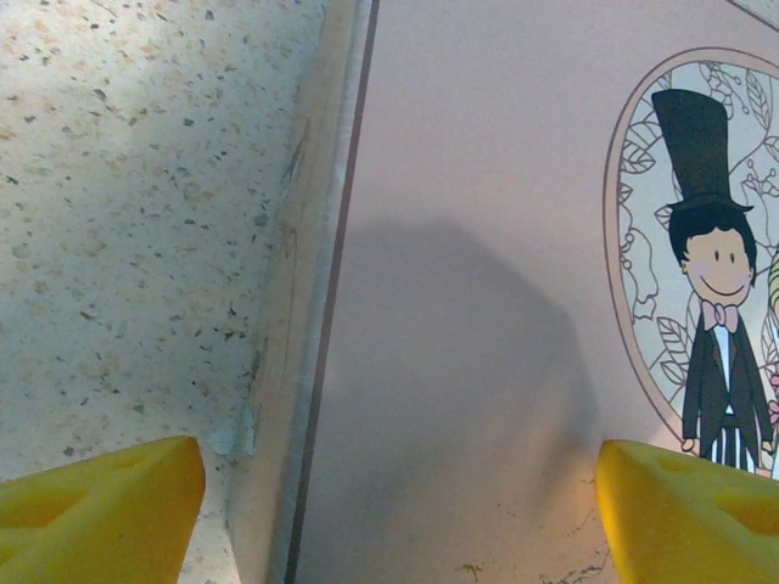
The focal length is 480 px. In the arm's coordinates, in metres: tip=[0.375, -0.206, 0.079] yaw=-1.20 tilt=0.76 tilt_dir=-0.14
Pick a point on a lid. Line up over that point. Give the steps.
Lid: at (486, 303)
Spot straight below the gripper: (395, 465)
Gap right in the picture ~ 0.015 m
Gap up in the picture ~ 0.032 m
Picture right, in the arm's axes = (cos(yaw), sin(yaw)) = (cos(-1.20), sin(-1.20)) = (0.362, -0.932)
Picture up, in the arm's axes = (-sin(yaw), cos(yaw)) = (0.932, 0.362)
Move = gap right * picture right + gap up * picture up = 0.015 * (0.362, -0.932) + 0.032 * (0.932, 0.362) = (0.035, -0.002) m
Goal = tip + move = (0.375, -0.206) + (0.035, -0.002) = (0.410, -0.208) m
Distance to move = sqrt(0.035**2 + (-0.002)**2) = 0.035 m
Lined up before moving (within 0.02 m)? 0.035 >= 0.02, so no
